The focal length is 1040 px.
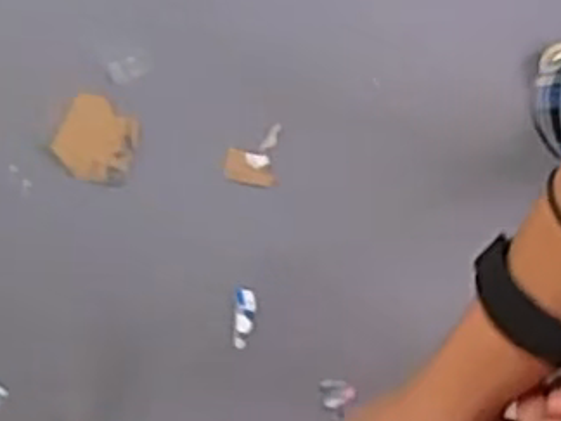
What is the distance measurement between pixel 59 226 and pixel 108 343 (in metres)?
0.186

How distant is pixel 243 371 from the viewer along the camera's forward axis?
58.23 inches

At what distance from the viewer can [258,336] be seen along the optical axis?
1493 mm

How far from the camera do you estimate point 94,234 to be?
1527 mm

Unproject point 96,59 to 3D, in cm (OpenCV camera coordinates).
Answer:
(-28.0, -22.9, 157.6)

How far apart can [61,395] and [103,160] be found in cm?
34.8

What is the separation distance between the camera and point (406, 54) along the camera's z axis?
1613mm

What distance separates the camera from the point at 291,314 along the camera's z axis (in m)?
1.505

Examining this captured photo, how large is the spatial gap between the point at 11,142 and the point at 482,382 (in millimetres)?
1176

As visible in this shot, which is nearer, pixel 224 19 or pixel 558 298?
pixel 558 298

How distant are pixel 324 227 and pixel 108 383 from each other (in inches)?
15.16

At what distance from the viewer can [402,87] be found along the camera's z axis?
1.600m

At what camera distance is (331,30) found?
1612mm

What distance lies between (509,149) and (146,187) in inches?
21.59

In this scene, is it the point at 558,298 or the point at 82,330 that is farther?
the point at 82,330

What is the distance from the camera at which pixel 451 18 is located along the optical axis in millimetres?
1622

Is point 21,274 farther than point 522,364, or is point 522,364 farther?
point 21,274

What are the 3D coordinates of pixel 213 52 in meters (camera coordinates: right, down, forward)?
(-0.102, -0.242, 1.593)

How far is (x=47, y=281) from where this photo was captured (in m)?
1.521

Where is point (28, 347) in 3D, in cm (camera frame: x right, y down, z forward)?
(-36.5, 19.8, 151.2)

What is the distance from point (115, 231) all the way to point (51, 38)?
0.309 metres
